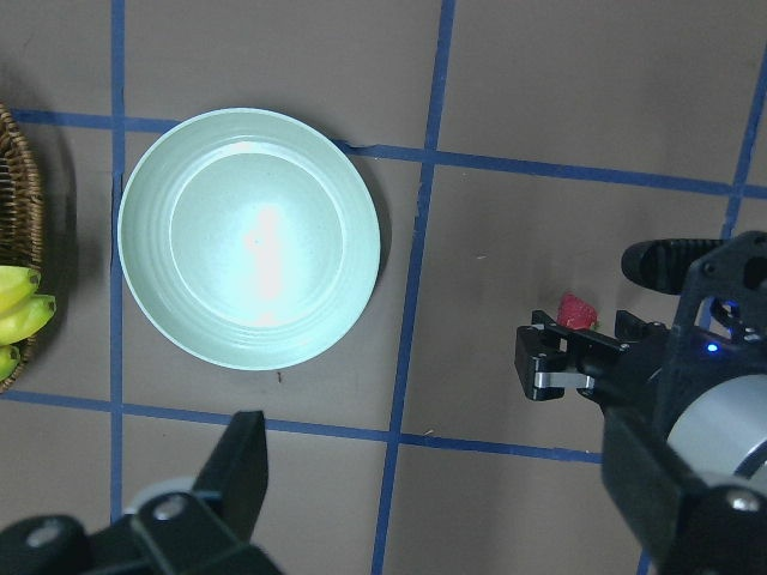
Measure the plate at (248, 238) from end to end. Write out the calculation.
Real size ≈ 19.7 cm
Endpoints: (118, 238), (379, 238)
Apparent size = 379 − 118 = 261 px
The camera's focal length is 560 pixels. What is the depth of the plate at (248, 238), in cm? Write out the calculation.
Depth = focal length × real size / apparent size = 560 × 19.7 / 261 = 42.3 cm
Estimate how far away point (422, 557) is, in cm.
50.8
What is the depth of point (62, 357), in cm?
47.1
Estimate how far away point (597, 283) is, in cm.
44.9
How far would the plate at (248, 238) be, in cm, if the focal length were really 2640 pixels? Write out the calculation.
Depth = focal length × real size / apparent size = 2640 × 19.7 / 261 = 199.3 cm
